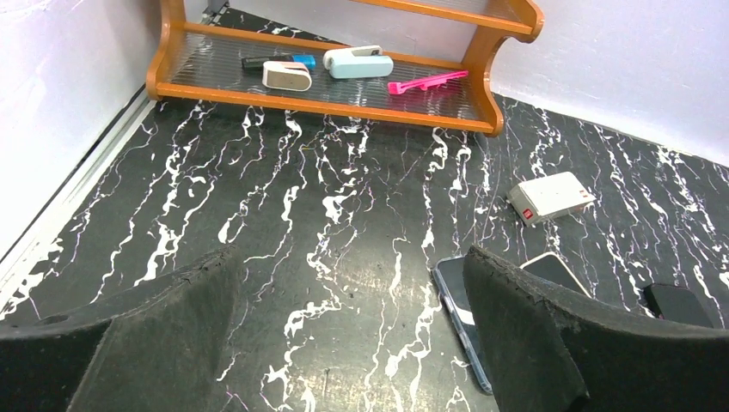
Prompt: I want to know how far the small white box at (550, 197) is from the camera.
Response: 0.51 m.

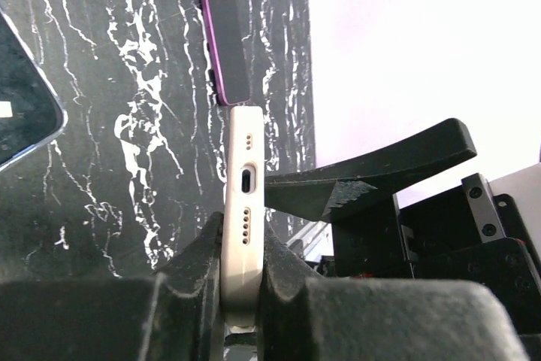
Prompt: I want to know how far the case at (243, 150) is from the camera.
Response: 0.11 m.

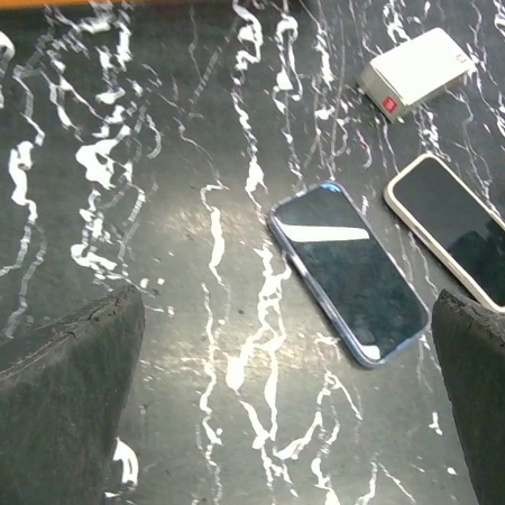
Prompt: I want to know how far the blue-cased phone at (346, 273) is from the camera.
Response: 0.39 m.

